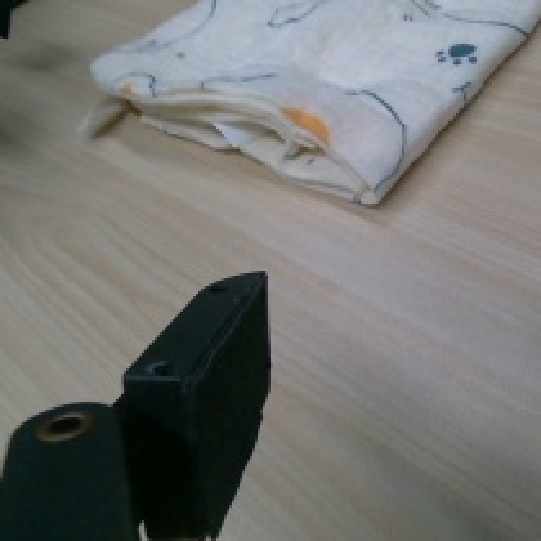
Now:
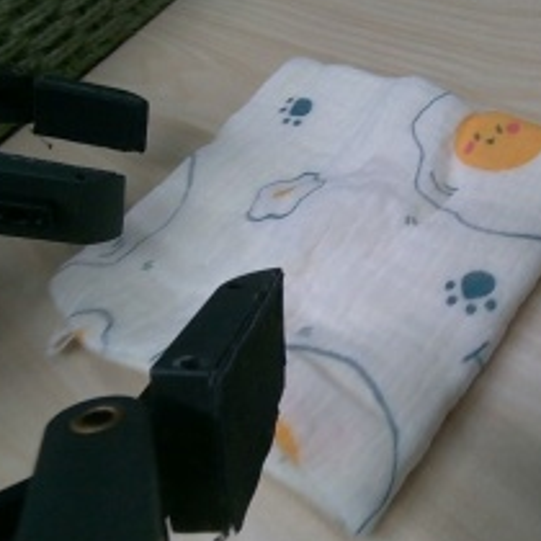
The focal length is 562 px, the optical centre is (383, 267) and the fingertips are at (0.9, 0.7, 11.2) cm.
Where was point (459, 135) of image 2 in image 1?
out of view
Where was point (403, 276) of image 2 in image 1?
[402, 50]
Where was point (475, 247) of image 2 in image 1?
[458, 30]
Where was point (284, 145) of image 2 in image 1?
out of view
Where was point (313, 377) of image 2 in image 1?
[336, 95]
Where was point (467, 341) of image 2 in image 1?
[455, 80]
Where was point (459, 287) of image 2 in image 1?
[447, 52]
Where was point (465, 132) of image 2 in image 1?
out of view
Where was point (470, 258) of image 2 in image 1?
[454, 36]
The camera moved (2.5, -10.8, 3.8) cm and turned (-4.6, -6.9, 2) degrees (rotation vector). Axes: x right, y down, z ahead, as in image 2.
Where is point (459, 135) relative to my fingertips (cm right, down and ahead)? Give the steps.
Match in image 1: out of view, so can't triangulate
Estimated depth ≈ 20.1 cm
Right of the camera = (x − centre x) × depth / focal length = (459 − 383) × 20.1 / 562 = 2.7 cm
Down from the camera = (y − centre y) × depth / focal length = (135 − 267) × 20.1 / 562 = -4.7 cm
Offset = (right, down, depth) − fingertips = (2.7, -4.7, 20.1) − (0.9, 0.7, 11.2) = (1.8, -5.4, 8.9) cm
Is that point where the fingertips would close? no
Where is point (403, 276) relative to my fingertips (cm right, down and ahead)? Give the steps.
Match in image 1: (402, 50)
Lens distortion: small
With the camera's turn undone = (402, 50) rotated by (4.6, 6.9, -2) degrees = (463, -8)
Shift in y = -8 − 276 = -284 px
Pixels from centre = -8 − 267 = -275 px
Depth = (focal length × move down − pixels from centre × move ahead) / shift = (562 × (-10.8) − (-275) × 3.8) / (-284) = (-6069.6 − (-1045)) / (-284) = -5024.6 / (-284) = 17.7 cm
Right of the camera = (x − centre x) × depth / focal length = (403 − 383) × 17.7 / 562 = 0.6 cm
Down from the camera = (y − centre y) × depth / focal length = (276 − 267) × 17.7 / 562 = 0.3 cm
Offset = (right, down, depth) − fingertips = (0.6, 0.3, 17.7) − (0.9, 0.7, 11.2) = (-0.3, -0.4, 6.5) cm
Is that point where the fingertips would close? no
